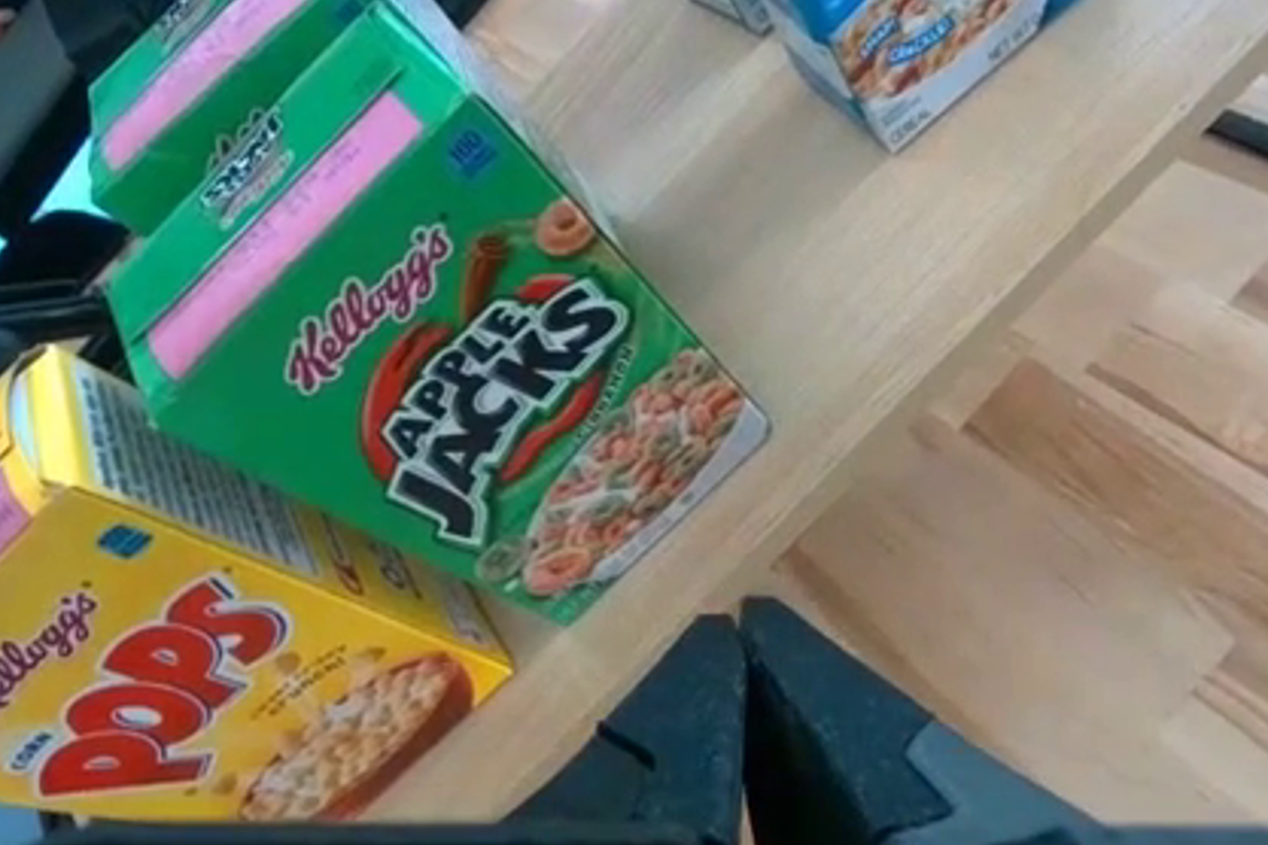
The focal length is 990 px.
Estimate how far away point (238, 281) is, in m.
0.152
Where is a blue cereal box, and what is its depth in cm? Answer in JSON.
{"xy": [910, 1], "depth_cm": 22.5}
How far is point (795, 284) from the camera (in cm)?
25.4
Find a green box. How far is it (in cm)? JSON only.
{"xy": [402, 341], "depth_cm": 16.8}
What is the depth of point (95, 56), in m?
0.569
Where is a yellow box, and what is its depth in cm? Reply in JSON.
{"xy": [86, 636], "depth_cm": 17.6}
